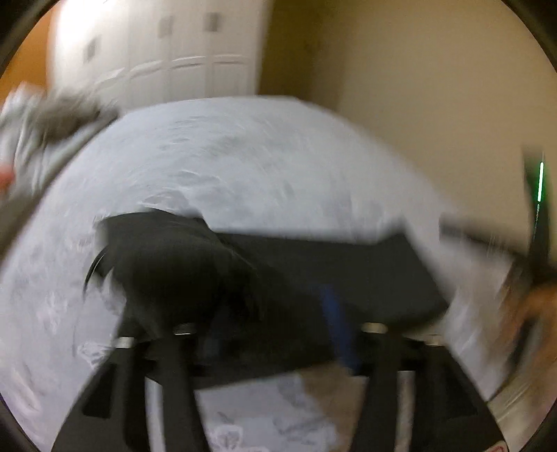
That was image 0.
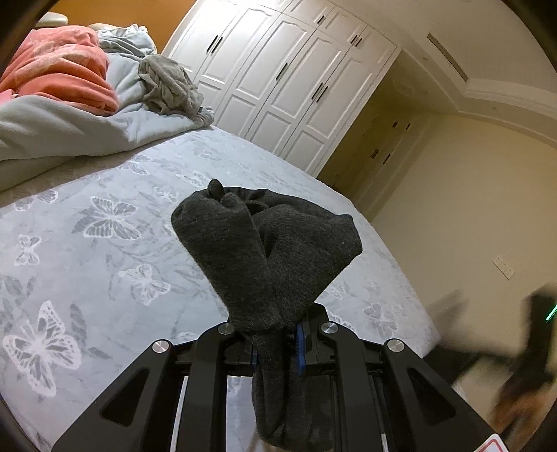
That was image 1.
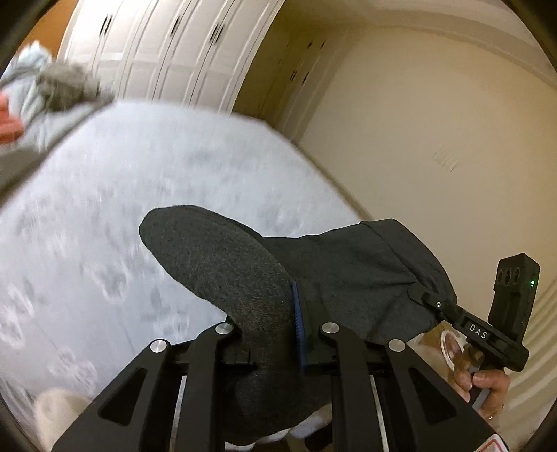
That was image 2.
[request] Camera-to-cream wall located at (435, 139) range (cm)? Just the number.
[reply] 134.6
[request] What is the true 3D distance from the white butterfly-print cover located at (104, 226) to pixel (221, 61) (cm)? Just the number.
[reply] 210.9
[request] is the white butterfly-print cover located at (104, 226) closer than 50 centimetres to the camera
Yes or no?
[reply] Yes.
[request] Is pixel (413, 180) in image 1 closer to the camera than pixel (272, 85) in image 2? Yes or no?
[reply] Yes.
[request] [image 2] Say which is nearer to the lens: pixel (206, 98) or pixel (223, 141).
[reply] pixel (223, 141)
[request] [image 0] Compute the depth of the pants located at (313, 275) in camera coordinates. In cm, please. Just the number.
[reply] 26.4
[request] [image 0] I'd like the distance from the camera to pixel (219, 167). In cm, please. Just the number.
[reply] 46.9
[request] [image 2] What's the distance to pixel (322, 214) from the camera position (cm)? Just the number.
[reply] 73.5
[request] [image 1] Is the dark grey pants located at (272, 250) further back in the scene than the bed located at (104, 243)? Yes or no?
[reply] No.
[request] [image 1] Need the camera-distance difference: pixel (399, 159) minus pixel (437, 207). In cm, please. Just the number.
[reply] 94.6
